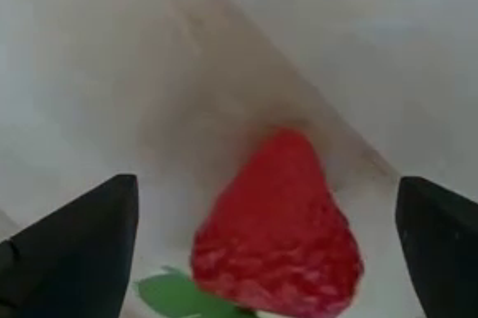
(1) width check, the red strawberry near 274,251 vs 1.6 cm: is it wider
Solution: yes
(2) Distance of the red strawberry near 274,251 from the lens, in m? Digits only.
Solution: 0.094
